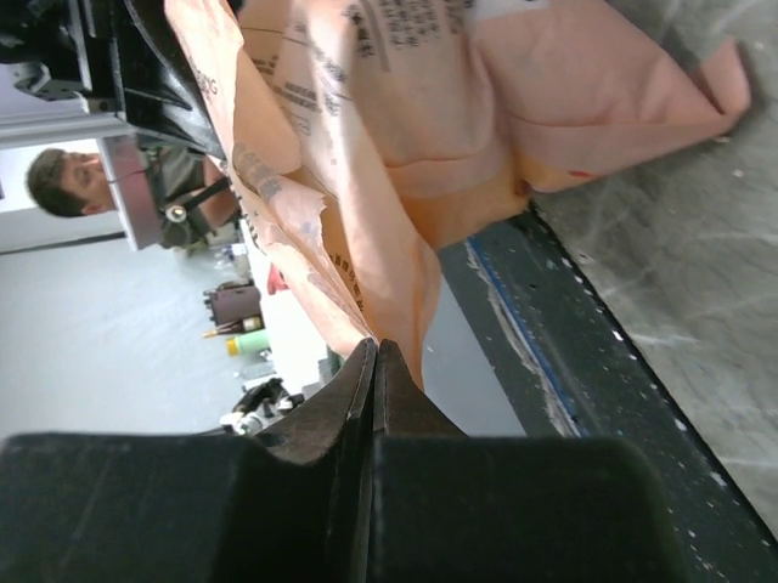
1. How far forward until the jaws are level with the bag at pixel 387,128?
The bag at pixel 387,128 is 5.2cm ahead.
